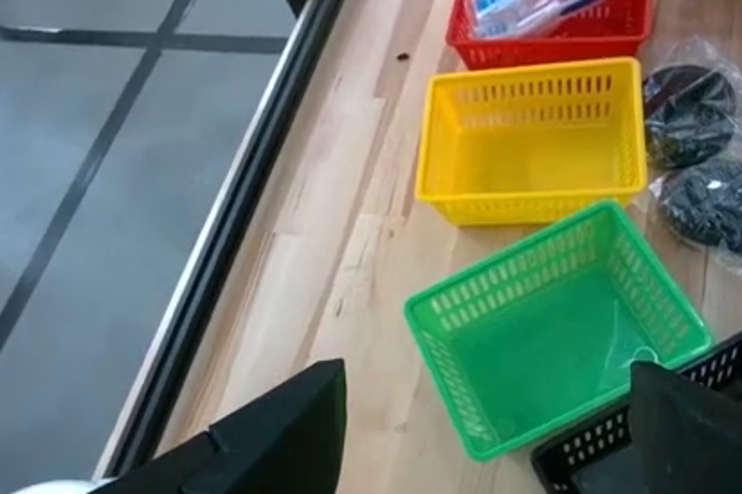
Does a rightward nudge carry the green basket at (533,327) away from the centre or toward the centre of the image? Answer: away from the centre
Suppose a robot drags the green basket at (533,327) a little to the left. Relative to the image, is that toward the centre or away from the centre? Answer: toward the centre
